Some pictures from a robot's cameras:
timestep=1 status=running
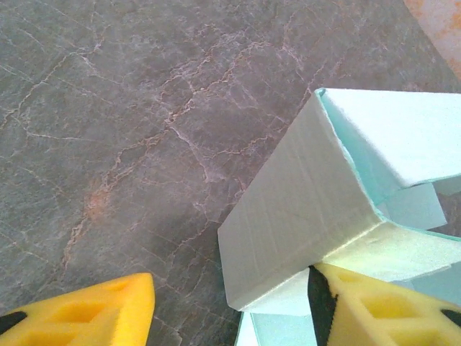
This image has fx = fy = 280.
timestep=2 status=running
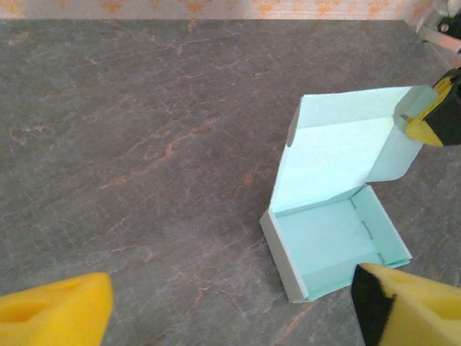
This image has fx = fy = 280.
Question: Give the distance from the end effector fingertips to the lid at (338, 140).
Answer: 23.3 cm.

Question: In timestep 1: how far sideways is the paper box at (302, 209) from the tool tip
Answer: 2.3 cm to the right.

